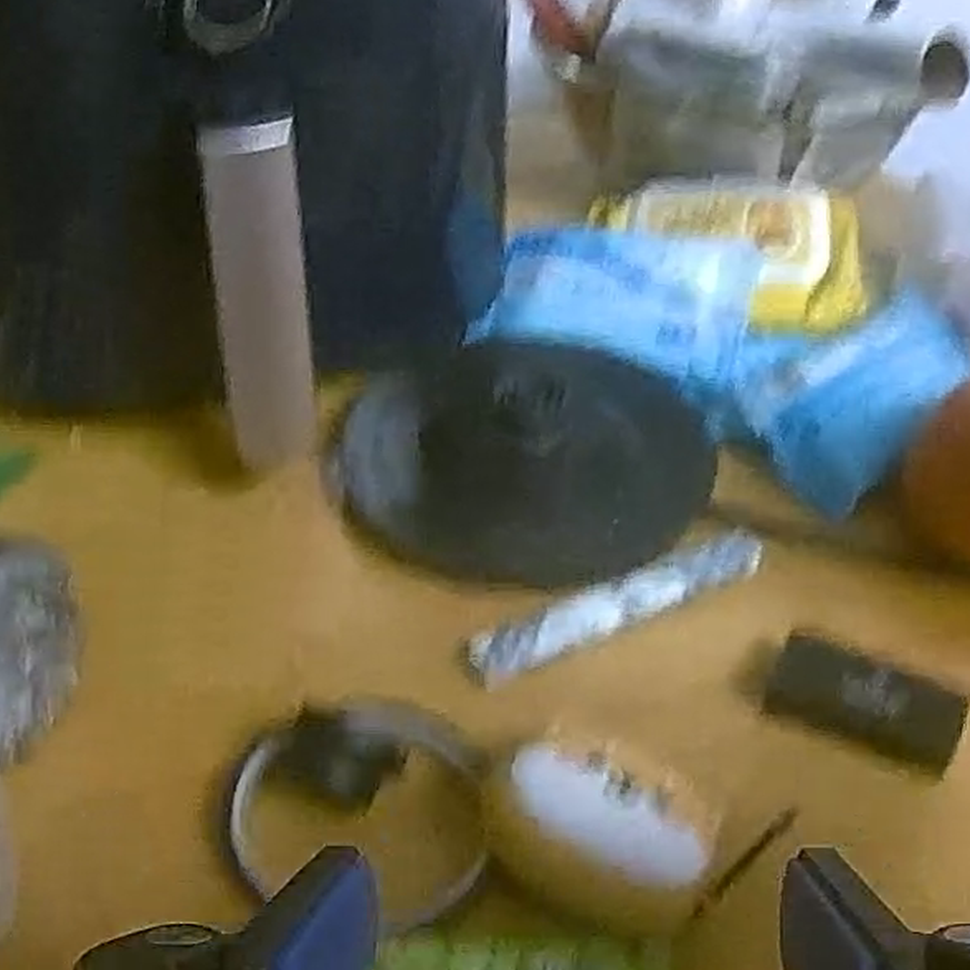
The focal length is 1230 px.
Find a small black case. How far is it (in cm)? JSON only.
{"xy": [825, 683], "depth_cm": 41.5}
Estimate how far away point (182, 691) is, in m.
0.409
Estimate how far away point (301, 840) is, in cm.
37.0
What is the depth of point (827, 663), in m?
0.421
